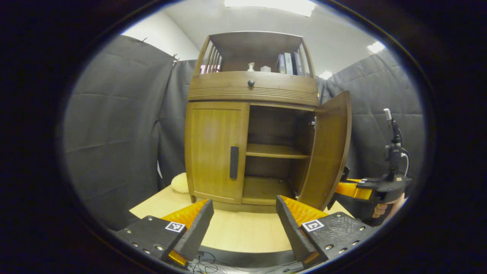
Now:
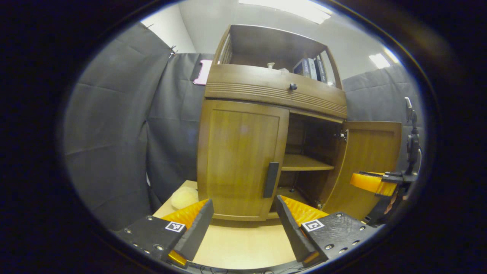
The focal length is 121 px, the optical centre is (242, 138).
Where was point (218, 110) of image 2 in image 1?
[196, 110]
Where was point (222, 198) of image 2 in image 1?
[202, 178]
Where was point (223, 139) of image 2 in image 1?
[199, 131]
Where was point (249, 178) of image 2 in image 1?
[220, 161]
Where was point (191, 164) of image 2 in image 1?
hidden
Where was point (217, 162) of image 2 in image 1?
[196, 148]
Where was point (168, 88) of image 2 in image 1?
[173, 92]
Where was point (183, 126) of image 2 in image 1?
hidden
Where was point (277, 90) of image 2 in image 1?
[238, 88]
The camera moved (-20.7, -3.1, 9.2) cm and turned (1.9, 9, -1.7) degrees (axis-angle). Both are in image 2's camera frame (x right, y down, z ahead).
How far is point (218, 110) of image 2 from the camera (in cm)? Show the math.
Same point in image 1: (196, 110)
Lens distortion: too large to triangulate
Depth: about 38.9 cm
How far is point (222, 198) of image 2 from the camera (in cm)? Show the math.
Same point in image 1: (202, 178)
Lens distortion: too large to triangulate
Depth: about 41.0 cm
